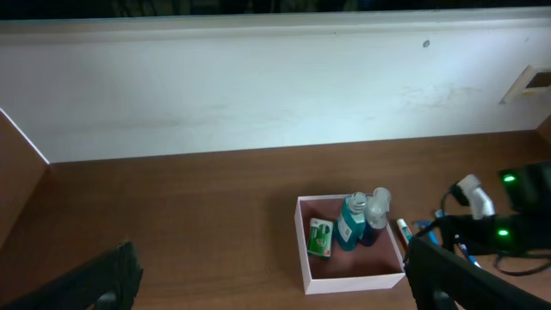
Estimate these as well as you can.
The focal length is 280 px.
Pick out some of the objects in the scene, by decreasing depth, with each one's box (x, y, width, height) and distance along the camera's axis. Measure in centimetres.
1. green and white box: [307, 218, 26, 40], 64.6 cm
2. white box: [294, 195, 111, 99], 63.8 cm
3. blue mouthwash bottle: [336, 192, 31, 59], 58.5 cm
4. clear plastic bottle: [358, 188, 33, 58], 58.3 cm

